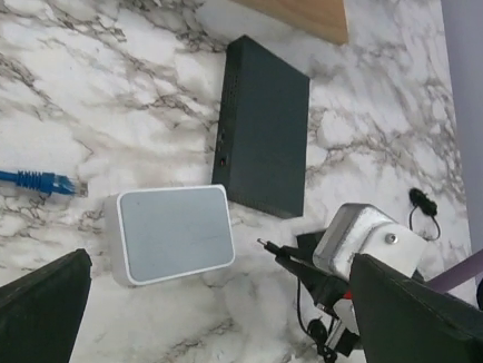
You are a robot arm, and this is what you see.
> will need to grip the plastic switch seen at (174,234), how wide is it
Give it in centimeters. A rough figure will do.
Something like 7 centimeters.
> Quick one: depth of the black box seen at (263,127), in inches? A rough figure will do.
Somewhere near 16 inches.
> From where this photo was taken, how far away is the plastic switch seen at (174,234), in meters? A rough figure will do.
Close to 0.34 meters.
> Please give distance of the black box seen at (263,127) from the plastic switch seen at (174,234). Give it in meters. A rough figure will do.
They're about 0.15 meters apart.
